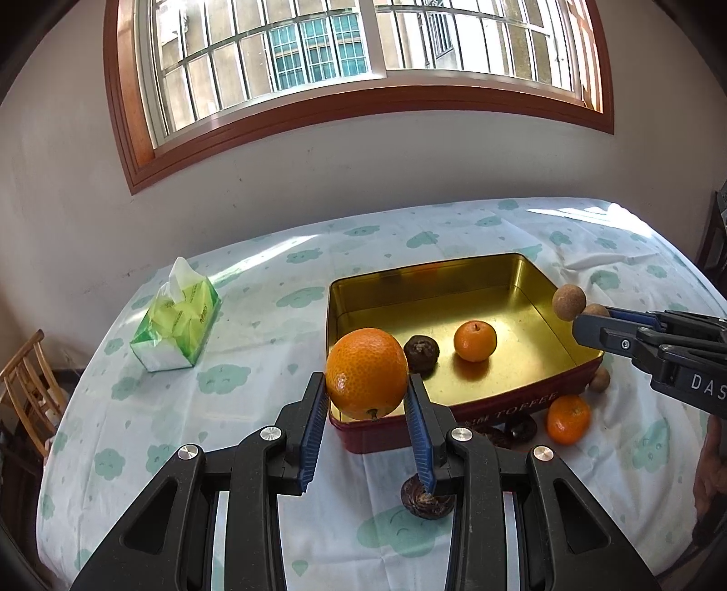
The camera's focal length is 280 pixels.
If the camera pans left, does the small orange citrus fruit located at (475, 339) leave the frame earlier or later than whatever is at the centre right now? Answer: earlier
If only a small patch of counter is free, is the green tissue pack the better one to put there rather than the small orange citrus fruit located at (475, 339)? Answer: no
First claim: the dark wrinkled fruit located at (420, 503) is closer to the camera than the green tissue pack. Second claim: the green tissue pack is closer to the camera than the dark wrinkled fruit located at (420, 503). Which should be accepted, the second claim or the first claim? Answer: the first claim
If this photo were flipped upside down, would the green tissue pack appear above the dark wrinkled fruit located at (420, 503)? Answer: no
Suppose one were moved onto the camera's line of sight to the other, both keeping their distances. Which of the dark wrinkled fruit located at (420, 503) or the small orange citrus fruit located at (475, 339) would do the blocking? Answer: the dark wrinkled fruit
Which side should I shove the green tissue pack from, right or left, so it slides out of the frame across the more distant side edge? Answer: left
